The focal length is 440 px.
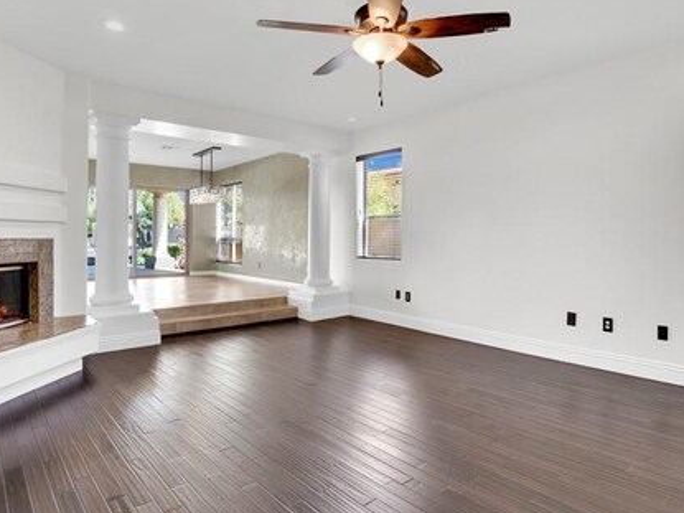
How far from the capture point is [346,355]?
4.61m

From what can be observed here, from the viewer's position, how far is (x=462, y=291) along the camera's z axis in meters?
5.29

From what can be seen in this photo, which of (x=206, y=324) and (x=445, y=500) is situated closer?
(x=445, y=500)

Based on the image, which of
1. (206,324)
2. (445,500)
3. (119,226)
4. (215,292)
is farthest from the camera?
(215,292)

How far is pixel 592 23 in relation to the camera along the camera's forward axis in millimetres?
3203

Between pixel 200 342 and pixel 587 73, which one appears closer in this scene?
pixel 587 73

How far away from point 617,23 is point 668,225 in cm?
168

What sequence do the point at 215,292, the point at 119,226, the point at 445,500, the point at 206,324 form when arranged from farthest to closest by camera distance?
1. the point at 215,292
2. the point at 206,324
3. the point at 119,226
4. the point at 445,500

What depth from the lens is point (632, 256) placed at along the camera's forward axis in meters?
3.87

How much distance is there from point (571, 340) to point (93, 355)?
4774 millimetres

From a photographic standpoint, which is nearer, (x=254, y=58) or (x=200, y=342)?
(x=254, y=58)

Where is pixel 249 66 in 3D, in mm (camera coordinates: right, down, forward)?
(-860, -1775, 4063)

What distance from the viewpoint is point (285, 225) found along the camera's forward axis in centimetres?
851

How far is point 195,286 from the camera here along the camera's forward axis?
8228mm

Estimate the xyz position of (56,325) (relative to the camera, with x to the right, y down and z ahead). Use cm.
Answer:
(-245, 59, 385)

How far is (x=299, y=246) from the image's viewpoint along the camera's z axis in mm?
8213

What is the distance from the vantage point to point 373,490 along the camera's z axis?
7.11 ft

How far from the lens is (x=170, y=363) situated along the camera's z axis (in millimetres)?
4332

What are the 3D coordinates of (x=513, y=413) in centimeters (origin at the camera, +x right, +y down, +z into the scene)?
(120, 109, 312)

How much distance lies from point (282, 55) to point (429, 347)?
132 inches

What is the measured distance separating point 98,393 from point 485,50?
4.19m

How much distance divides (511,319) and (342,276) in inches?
115

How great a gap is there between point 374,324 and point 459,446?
365cm
